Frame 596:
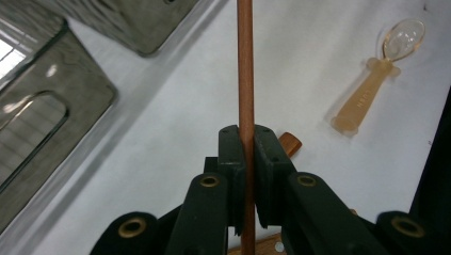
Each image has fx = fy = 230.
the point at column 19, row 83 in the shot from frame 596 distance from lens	11.0 cm
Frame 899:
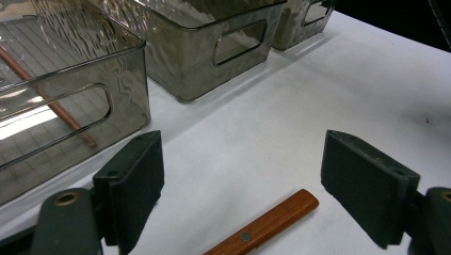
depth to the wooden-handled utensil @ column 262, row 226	14.6 cm
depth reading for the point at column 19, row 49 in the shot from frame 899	24.9 cm
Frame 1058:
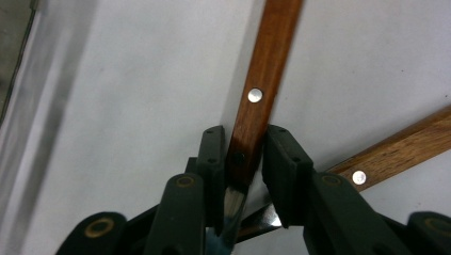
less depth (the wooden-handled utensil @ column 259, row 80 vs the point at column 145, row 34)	the wooden-handled utensil @ column 259, row 80
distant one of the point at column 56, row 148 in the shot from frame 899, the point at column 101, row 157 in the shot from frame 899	the point at column 101, row 157 in the shot from frame 899
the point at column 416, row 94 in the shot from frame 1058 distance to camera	10.7 cm
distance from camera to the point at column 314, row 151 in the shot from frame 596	18.2 cm
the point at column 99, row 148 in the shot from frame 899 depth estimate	17.3 cm
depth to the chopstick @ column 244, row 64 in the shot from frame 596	8.8 cm
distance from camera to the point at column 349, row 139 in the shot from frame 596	18.7 cm
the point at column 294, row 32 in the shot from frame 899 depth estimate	32.3 cm
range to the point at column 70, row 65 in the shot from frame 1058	10.8 cm
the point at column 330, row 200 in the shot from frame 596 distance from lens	6.1 cm
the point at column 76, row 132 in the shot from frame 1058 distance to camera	11.0 cm
